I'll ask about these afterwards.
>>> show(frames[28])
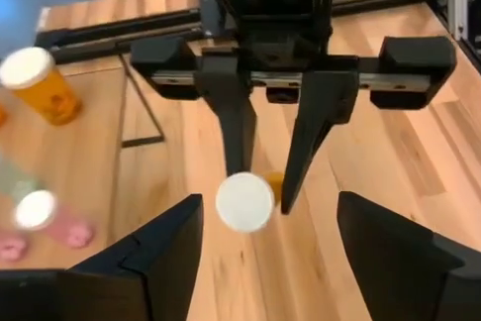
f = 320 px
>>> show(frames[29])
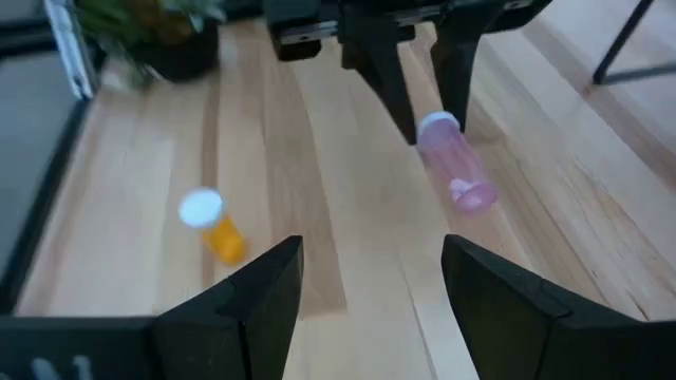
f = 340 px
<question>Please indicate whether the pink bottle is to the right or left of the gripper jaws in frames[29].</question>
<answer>right</answer>
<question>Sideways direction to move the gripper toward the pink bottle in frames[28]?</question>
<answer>left</answer>
